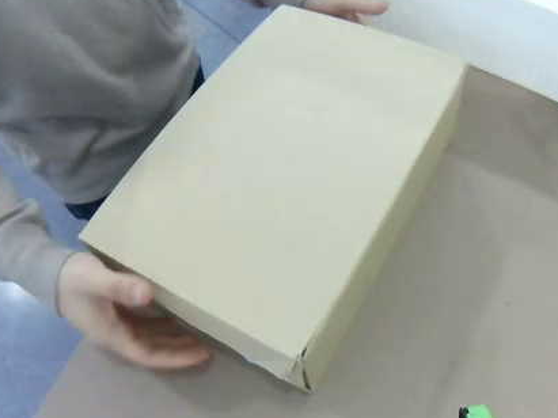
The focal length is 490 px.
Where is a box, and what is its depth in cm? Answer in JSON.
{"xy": [285, 179], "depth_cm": 38.8}
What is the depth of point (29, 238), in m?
0.383
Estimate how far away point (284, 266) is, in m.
0.359
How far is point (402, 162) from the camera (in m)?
0.388
